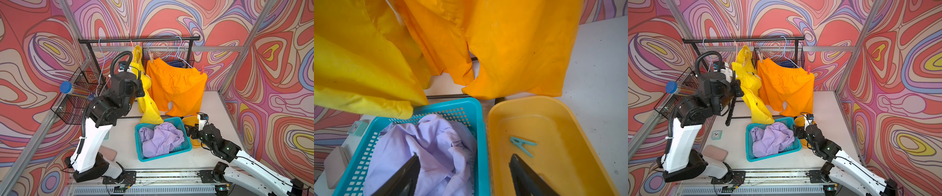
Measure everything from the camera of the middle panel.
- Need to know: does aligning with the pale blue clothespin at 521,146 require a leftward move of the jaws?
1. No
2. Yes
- 1
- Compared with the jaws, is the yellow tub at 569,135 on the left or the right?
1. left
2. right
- 2
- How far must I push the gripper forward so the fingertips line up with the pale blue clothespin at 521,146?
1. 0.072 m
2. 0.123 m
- 2
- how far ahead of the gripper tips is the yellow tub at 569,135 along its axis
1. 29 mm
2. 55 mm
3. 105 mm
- 3
